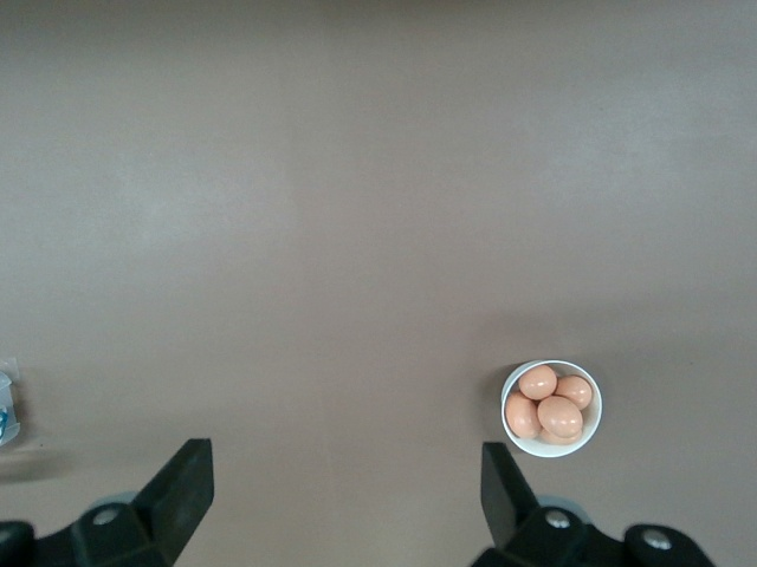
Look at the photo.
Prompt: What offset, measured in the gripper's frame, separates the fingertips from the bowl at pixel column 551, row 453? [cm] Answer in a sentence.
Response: Along the gripper's own axes, the bowl at pixel column 551, row 453 is offset from the fingertips by 21.4 cm to the right, 18.0 cm down and 35.0 cm forward.

